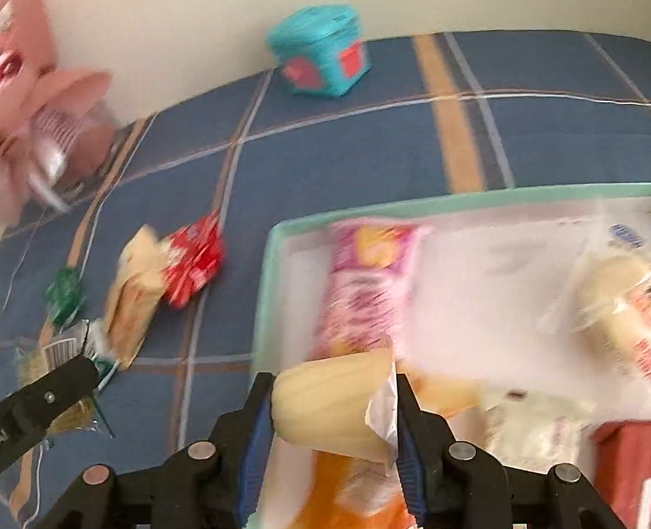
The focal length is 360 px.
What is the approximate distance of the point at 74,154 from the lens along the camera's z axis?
0.395 m

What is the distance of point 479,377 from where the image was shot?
176mm

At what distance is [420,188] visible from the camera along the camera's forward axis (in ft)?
0.826

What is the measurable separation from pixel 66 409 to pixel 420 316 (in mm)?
196

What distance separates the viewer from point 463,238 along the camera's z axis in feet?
0.726

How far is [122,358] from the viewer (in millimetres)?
253

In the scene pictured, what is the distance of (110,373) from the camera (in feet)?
0.819

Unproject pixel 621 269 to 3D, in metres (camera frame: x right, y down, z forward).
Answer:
(0.146, 0.000, 0.134)

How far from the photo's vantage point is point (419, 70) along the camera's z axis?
0.333 metres

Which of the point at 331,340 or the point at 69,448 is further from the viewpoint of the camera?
the point at 69,448

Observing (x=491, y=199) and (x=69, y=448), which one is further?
(x=69, y=448)

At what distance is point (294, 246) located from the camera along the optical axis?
24.7cm

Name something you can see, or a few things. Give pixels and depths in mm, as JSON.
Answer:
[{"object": "teal box", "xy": [321, 53], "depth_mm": 304}, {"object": "mint-rimmed tray", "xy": [496, 295], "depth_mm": 196}, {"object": "pale jelly cup", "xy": [330, 411], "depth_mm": 93}]

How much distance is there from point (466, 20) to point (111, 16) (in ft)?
1.553

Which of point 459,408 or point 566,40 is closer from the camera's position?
point 459,408

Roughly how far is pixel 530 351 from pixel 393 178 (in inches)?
6.23

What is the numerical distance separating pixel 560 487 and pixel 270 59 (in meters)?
0.510

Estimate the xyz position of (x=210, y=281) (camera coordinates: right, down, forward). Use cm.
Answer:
(-9.0, 1.3, 27.1)
